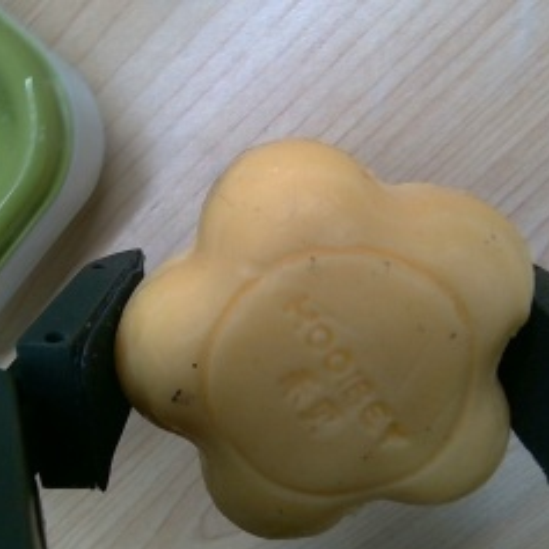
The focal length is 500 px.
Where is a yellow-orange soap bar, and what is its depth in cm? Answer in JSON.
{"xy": [313, 334], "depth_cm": 6.6}
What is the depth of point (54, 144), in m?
0.097
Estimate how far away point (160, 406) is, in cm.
7.3
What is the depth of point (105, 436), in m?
0.077
